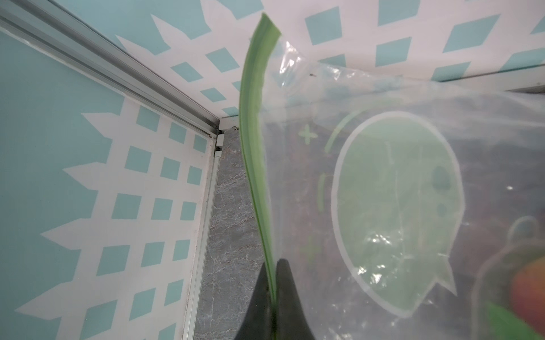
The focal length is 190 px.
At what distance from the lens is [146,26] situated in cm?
18.8

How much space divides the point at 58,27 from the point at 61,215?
0.553ft

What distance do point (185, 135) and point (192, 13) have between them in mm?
194

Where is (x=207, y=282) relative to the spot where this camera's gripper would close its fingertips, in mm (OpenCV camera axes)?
(-93, 103, 168)

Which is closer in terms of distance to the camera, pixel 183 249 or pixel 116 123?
pixel 116 123

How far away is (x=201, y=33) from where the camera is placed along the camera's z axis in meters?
0.191

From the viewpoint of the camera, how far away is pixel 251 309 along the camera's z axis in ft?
0.216

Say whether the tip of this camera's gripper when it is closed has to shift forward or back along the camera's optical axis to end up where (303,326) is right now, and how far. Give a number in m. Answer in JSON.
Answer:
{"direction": "back", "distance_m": 0.036}

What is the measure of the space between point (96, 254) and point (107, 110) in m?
0.157

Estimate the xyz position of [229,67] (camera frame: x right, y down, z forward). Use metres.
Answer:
(-0.055, -0.111, 0.233)

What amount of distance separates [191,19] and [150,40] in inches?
2.38

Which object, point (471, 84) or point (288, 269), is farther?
point (471, 84)

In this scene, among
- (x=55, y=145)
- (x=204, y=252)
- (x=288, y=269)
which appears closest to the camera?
(x=288, y=269)

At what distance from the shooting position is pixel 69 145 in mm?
198

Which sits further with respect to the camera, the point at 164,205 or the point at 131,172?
the point at 164,205

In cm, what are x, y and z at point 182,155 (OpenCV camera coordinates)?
(-15.8, -1.4, 32.6)

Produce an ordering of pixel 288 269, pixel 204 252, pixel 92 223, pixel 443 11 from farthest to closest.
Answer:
pixel 204 252 > pixel 92 223 > pixel 443 11 > pixel 288 269

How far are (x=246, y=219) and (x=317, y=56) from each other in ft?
0.677

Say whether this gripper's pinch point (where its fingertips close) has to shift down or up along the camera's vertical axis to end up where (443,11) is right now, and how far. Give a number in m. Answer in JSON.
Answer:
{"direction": "up", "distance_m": 0.170}

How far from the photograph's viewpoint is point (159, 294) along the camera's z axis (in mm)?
280

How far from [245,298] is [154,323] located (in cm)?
15.4

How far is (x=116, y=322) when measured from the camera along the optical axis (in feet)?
0.761

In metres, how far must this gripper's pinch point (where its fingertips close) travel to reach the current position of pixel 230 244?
0.186

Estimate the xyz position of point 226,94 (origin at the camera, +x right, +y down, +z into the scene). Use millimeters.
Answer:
(-72, -99, 283)

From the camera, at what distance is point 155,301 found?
27.6cm

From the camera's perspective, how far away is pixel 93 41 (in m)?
0.196

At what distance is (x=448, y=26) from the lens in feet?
0.553
